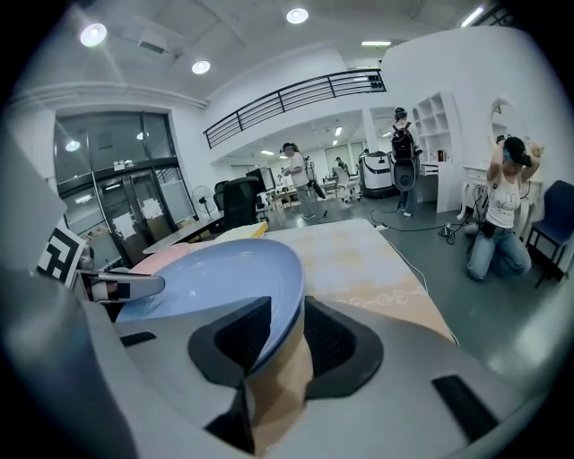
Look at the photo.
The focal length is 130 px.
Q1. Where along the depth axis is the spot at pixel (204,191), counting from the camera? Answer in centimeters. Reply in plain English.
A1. In this image, the depth of the spot at pixel (204,191) is roughly 320.4 centimeters.

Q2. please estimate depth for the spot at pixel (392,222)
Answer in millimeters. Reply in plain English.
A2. The estimated depth of the spot at pixel (392,222) from the camera is 1723 millimeters.

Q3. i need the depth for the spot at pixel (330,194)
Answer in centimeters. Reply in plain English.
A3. The spot at pixel (330,194) is at a depth of 416.2 centimeters.

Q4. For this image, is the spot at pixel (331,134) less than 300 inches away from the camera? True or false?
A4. True

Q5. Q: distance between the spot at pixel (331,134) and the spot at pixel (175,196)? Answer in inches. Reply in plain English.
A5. The segment joining the spot at pixel (331,134) and the spot at pixel (175,196) has a length of 230.3 inches.

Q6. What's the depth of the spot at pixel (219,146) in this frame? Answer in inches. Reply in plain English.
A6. The spot at pixel (219,146) appears at a camera distance of 153.8 inches.

